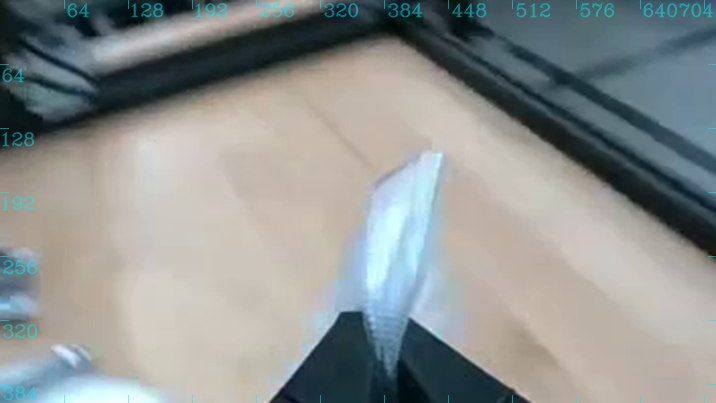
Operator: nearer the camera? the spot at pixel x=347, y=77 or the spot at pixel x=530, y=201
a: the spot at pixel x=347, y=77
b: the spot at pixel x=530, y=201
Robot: b
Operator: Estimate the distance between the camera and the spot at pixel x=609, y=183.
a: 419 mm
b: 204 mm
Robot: a
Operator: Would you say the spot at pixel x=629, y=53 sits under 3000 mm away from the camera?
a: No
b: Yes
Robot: b
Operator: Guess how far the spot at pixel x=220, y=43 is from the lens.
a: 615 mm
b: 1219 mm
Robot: a
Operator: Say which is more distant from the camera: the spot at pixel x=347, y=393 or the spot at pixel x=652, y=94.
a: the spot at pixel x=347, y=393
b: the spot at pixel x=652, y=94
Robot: b
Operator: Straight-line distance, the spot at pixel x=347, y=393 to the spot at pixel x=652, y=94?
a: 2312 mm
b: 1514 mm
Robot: a
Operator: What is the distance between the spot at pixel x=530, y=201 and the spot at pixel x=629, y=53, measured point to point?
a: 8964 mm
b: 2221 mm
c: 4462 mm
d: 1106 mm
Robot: b
